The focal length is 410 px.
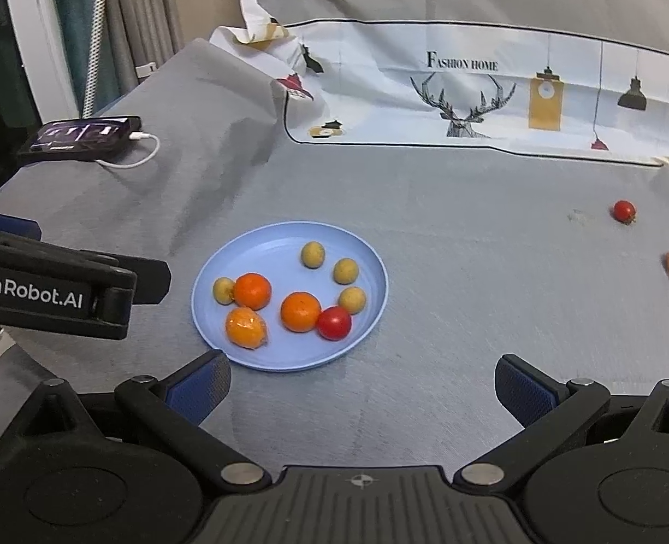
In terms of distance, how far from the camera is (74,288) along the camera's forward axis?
10.4 centimetres

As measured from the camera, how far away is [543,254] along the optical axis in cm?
43.7

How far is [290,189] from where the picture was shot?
22.34 inches

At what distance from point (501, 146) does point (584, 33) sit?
10.43 inches

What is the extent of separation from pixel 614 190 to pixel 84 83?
3.830 feet

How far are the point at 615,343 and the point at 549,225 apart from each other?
18.7 centimetres

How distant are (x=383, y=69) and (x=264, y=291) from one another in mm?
494

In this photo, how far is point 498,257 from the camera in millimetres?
444

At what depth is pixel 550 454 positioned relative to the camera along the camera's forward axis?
0.197 ft

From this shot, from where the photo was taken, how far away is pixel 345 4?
619 mm

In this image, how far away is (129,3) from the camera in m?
0.688

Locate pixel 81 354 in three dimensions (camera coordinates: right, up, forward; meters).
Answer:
(-0.223, -0.073, 0.305)

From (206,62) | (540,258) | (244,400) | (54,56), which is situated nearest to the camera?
(244,400)

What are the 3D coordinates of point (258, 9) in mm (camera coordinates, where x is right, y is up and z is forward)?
(-127, 410, 542)

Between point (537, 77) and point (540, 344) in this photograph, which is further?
point (537, 77)

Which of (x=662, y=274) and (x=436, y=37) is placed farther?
(x=436, y=37)

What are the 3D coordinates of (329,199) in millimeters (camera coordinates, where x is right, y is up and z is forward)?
(-7, 97, 548)

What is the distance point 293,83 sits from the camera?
2.076 ft

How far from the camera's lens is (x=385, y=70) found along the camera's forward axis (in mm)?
670

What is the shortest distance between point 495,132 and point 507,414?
0.511 metres

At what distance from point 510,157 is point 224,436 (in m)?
0.552

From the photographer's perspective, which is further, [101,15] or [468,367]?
[101,15]

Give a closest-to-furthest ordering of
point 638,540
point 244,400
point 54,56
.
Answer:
point 638,540, point 244,400, point 54,56
